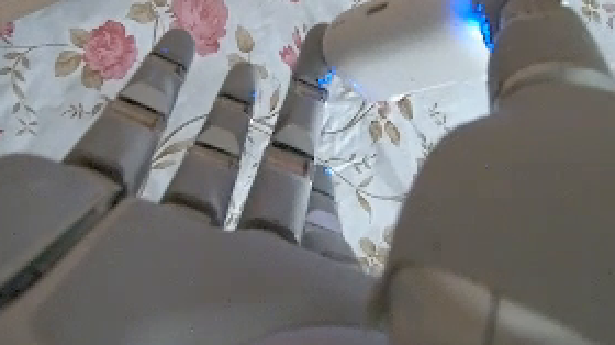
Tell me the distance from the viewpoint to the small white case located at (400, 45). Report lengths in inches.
5.4in

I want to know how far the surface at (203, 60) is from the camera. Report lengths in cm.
47.8cm

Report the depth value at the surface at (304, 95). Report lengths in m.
0.158m

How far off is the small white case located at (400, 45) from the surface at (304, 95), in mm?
36mm

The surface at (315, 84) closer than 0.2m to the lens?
yes

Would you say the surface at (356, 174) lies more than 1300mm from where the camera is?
no

